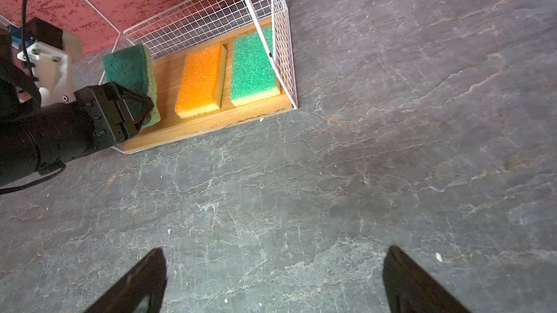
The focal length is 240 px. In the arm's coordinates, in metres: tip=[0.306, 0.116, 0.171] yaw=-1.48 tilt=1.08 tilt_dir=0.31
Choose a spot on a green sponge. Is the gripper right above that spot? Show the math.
Green sponge: at (251, 67)
Spot straight below the gripper: (335, 276)
Offset right in the image ≈ -0.073 m
Offset up in the image ≈ 0.242 m
Image right, in the arm's axes = (cos(yaw), sin(yaw)) = (cos(-1.48), sin(-1.48)) = (0.091, -0.996)
Image up, in the arm's axes = (-sin(yaw), cos(yaw)) = (0.996, 0.091)
Move = offset right · image right + offset up · image up = -0.073 · (0.091, -0.996) + 0.242 · (0.996, 0.091) = (0.234, 0.095) m
New position = tip + move = (0.306, 0.116) + (0.234, 0.095) = (0.540, 0.211) m
Length of the move = √(0.234² + 0.095²) = 0.253 m
Lined up (within 0.02 m)? 0.253 ≥ 0.02, so no
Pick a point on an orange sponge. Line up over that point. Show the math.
Orange sponge: at (199, 79)
Spot straight below the gripper: (335, 276)
Offset right in the image ≈ -0.161 m
Offset up in the image ≈ 0.250 m
Image right, in the arm's axes = (cos(yaw), sin(yaw)) = (cos(-1.48), sin(-1.48)) = (0.091, -0.996)
Image up, in the arm's axes = (-sin(yaw), cos(yaw)) = (0.996, 0.091)
Move = offset right · image right + offset up · image up = -0.161 · (0.091, -0.996) + 0.250 · (0.996, 0.091) = (0.234, 0.183) m
New position = tip + move = (0.306, 0.116) + (0.234, 0.183) = (0.540, 0.299) m
Length of the move = √(0.234² + 0.183²) = 0.297 m
Lined up before moving (within 0.02 m)? 0.297 ≥ 0.02, so no
